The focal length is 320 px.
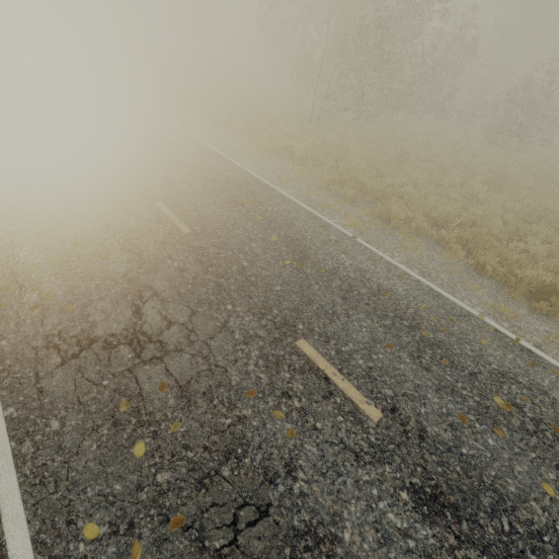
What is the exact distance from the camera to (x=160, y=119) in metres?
13.1

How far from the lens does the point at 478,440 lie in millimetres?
4076

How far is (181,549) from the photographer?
278 centimetres

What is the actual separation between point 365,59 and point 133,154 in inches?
499

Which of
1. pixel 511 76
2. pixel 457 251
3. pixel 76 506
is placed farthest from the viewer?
pixel 511 76

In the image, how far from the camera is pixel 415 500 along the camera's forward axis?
340 centimetres

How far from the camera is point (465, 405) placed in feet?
14.7

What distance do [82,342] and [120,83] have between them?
1943 cm

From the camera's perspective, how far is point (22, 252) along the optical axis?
5444 mm

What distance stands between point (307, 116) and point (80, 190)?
47.2 ft

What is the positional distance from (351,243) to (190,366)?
4956mm

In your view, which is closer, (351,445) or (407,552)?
(407,552)

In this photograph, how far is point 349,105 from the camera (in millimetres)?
16086

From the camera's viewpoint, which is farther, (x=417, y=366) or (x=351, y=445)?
(x=417, y=366)

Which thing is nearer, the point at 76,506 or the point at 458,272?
the point at 76,506

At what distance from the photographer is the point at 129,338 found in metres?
4.40

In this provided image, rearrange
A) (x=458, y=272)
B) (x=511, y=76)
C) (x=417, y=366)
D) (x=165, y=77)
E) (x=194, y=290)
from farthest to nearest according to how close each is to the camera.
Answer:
(x=511, y=76)
(x=165, y=77)
(x=458, y=272)
(x=194, y=290)
(x=417, y=366)

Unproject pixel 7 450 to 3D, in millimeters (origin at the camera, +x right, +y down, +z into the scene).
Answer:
(-2837, 1783, 3162)

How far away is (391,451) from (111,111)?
1513cm

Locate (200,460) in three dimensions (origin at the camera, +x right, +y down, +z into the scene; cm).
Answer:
(-85, 195, 335)

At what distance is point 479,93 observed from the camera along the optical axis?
21969mm

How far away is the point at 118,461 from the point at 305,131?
15726 millimetres

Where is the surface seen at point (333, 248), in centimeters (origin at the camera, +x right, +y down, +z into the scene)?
(121, -71, 726)
